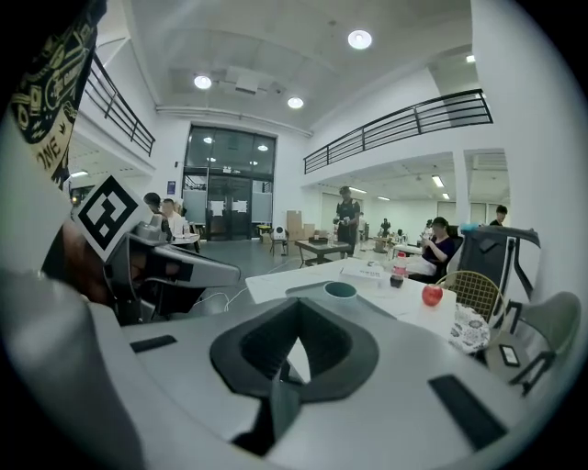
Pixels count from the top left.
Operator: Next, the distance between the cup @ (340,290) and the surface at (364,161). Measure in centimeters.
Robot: 390.8 cm
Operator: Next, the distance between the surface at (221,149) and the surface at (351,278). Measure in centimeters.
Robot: 620.4 cm
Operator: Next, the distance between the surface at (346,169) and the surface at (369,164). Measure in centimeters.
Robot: 82.8 cm
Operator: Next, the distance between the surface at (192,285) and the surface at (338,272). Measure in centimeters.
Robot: 70.0 cm
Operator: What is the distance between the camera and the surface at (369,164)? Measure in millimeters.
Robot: 3101 mm
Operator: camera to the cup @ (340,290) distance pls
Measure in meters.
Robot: 0.336 m
